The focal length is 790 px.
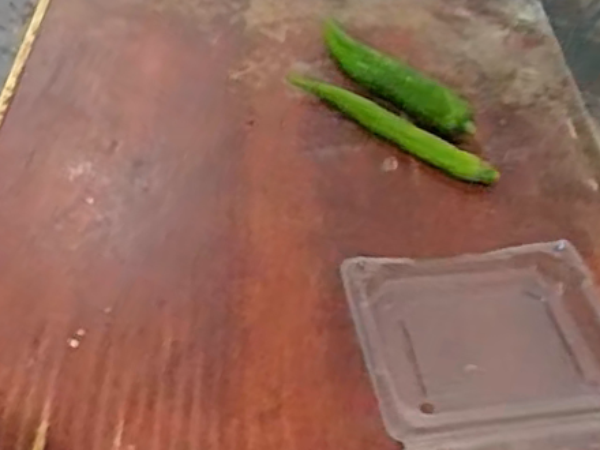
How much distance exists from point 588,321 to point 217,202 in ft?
0.733

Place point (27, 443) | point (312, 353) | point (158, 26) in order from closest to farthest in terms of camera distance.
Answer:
point (27, 443)
point (312, 353)
point (158, 26)

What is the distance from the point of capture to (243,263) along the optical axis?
45.1 centimetres

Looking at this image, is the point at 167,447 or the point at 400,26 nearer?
the point at 167,447

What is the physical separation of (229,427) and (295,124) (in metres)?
0.238

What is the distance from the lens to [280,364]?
1.325 ft

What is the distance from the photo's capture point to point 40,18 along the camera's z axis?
601 mm

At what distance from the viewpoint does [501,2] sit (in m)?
0.677

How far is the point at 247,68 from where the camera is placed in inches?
22.45

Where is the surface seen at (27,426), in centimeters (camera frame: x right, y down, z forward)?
(-12.4, 9.2, 36.7)

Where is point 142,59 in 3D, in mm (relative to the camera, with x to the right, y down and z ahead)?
(-119, -125, 604)

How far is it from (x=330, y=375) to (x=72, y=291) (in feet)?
0.474

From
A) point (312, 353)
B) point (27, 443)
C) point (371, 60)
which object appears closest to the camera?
point (27, 443)

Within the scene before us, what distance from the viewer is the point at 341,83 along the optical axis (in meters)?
0.569

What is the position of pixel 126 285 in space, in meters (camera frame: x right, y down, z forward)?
(-0.094, 0.033, 0.433)

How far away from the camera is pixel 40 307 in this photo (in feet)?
1.376

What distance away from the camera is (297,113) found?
0.550 metres

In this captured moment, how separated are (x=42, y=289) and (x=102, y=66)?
0.705ft

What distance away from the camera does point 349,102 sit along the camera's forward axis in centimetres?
54.8

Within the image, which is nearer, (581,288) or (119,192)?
(581,288)

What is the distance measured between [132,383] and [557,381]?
0.679ft

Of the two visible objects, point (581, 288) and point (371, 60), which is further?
point (371, 60)

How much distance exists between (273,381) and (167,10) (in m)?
0.354
